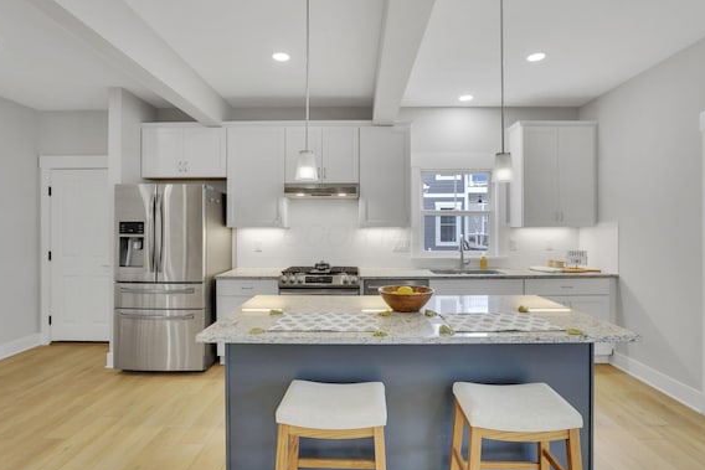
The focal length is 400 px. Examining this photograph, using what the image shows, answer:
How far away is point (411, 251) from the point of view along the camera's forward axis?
14.8ft

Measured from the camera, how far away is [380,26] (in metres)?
2.74

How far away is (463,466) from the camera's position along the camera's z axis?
1.74 metres

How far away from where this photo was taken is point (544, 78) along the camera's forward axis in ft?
12.0

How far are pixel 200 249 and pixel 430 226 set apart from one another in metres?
2.46

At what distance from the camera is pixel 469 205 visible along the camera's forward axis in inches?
180

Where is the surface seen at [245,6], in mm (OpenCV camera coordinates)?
(-666, -1421, 2503)

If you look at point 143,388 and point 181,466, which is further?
point 143,388

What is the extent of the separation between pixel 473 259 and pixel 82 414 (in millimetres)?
3833

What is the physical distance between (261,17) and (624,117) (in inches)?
132

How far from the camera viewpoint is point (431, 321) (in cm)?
199

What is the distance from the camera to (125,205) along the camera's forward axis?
384 cm

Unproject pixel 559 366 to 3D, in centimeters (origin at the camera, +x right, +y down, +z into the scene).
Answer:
(104, 66, 199)

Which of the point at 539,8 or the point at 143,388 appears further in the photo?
the point at 143,388

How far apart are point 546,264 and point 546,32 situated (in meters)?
2.57

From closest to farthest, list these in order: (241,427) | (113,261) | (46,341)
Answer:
1. (241,427)
2. (113,261)
3. (46,341)

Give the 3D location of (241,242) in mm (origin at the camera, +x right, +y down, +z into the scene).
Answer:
(-1261, 84, 4592)

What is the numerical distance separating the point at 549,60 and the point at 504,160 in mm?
1548

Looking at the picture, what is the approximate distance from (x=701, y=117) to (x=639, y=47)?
27.1 inches

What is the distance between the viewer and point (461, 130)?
4.52m

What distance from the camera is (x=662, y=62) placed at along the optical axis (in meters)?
3.26

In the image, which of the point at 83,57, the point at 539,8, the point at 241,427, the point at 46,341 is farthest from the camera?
the point at 46,341

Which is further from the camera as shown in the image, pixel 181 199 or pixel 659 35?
pixel 181 199
